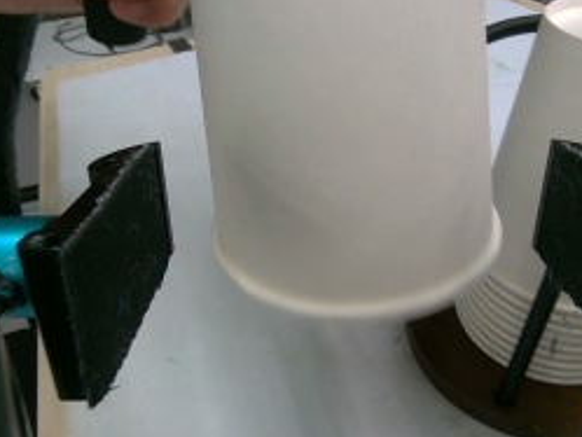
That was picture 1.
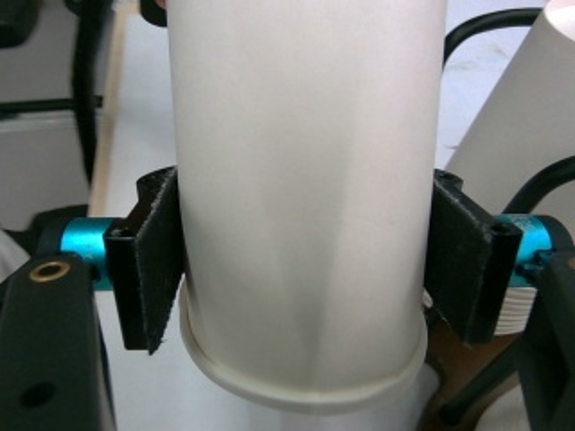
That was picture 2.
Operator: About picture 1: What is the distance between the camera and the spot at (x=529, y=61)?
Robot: ~15.7 centimeters.
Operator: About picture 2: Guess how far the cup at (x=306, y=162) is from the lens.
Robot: ~7.4 centimeters.
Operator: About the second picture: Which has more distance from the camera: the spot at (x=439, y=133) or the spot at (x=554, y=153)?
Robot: The spot at (x=439, y=133).
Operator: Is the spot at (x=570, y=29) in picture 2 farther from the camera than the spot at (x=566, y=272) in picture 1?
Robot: Yes.
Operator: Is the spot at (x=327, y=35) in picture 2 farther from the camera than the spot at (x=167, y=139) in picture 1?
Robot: No.
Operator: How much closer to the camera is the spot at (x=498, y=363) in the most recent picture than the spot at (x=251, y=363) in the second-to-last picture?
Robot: 10.2 centimeters.
